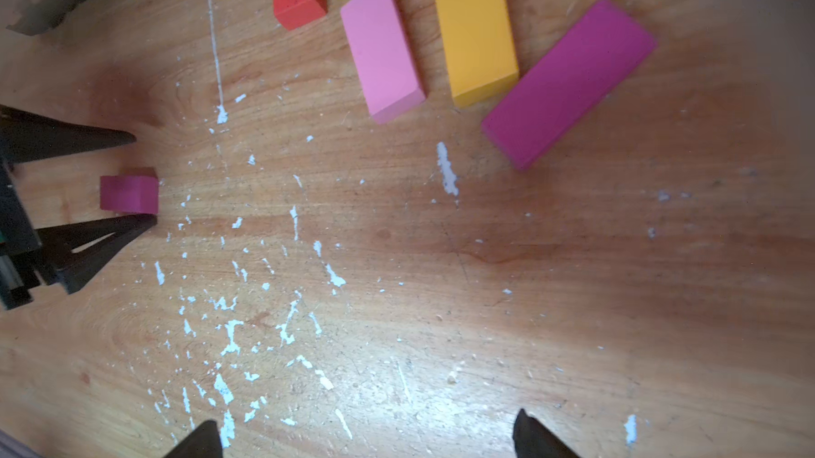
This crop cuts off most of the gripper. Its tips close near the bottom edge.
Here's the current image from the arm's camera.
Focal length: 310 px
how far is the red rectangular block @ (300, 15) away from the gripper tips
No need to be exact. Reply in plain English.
The gap is 222 mm.
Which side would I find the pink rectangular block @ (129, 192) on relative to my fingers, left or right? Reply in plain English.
Left.
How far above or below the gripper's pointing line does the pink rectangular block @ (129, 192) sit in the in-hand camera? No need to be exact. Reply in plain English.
You need 21 mm up.
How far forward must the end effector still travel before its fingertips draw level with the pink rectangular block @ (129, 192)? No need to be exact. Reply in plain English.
192 mm in the pointing direction.
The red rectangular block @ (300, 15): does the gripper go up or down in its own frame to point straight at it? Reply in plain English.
The gripper should go up.
